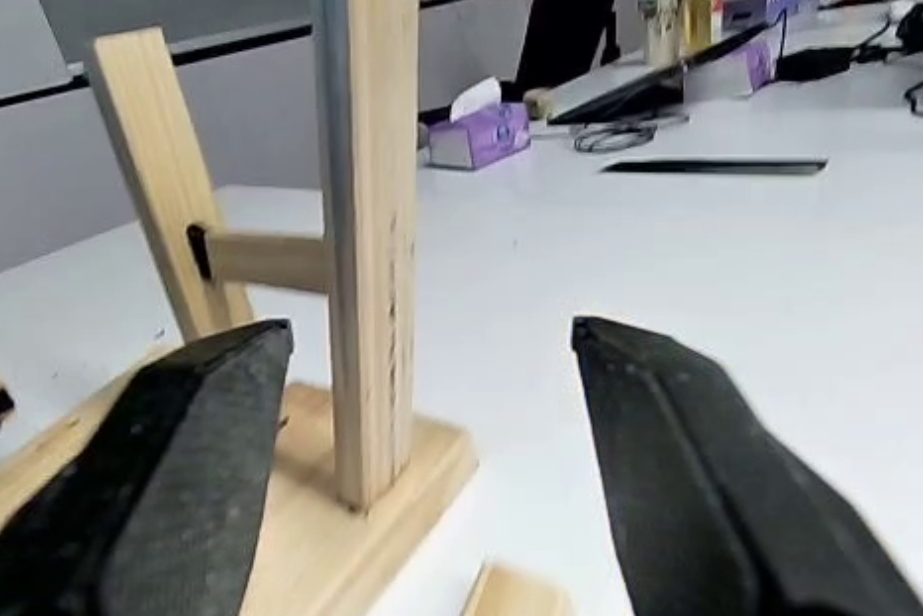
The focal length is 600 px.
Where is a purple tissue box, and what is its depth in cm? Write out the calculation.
Pixel: (474, 141)
Edges: (430, 156), (527, 122)
Size in the image = sqrt((527 - 430)**2 + (156 - 122)**2) = 103 px
Real size ~ 14.2 cm
Distance = focal length * real size / size in the image = 600 * 14.2 / 103 = 82.7 cm
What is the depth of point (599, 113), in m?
0.892
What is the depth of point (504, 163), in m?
0.813
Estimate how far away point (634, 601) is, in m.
0.076
